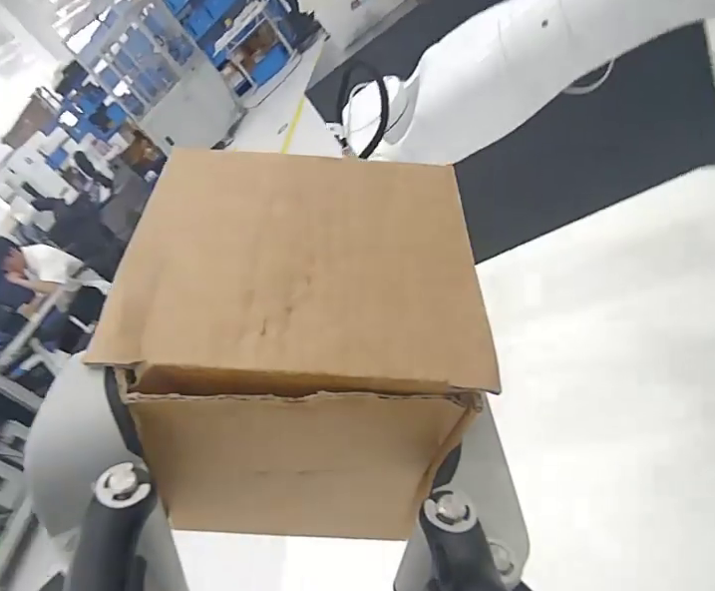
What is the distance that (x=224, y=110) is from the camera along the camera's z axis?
6.617m

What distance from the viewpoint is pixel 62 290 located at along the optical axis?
298.0 centimetres

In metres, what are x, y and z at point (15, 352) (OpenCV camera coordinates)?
(-2.123, 0.316, 2.673)

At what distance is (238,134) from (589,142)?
18.718ft

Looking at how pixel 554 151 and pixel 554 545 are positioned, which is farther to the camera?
pixel 554 151

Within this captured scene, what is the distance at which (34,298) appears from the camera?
3.096 m

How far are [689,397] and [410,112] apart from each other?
0.375 meters

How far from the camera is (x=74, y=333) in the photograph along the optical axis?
123.34 inches

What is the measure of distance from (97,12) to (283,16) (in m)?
2.477

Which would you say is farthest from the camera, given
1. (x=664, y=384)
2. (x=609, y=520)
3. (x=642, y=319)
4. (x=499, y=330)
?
(x=499, y=330)

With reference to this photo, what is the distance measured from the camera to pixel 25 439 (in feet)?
8.662

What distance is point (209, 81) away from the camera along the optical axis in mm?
6538

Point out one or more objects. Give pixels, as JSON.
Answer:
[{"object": "carton", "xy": [302, 337]}]

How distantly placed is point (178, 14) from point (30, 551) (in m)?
7.298

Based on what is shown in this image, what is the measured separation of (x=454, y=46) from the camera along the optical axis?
48.8 cm

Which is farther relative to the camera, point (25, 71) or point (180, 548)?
point (25, 71)

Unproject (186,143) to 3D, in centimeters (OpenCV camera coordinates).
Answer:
(-222.5, -199.1, 641.4)

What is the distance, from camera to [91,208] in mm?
3914
